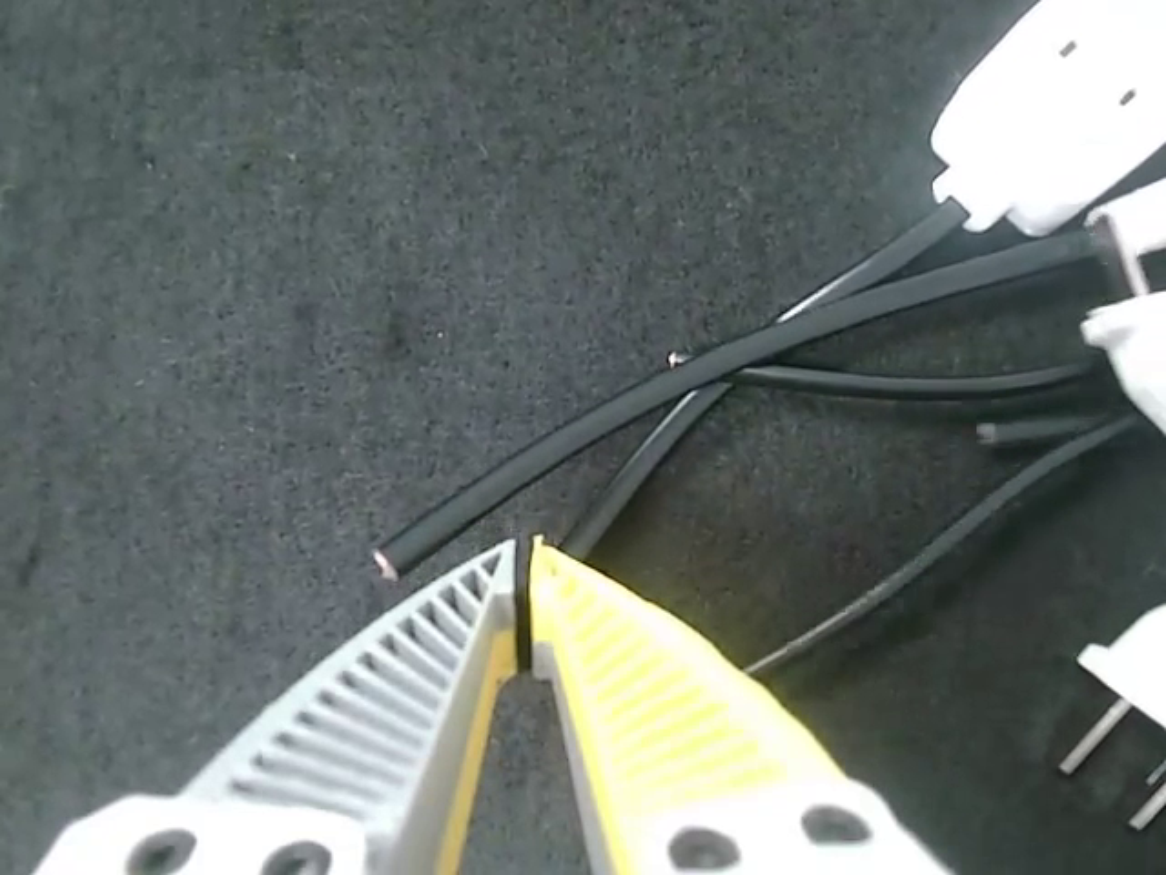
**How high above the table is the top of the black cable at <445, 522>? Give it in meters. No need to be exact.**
Approx. 0.02 meters

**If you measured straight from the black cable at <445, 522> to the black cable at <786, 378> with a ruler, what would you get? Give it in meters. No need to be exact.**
Approx. 0.06 meters

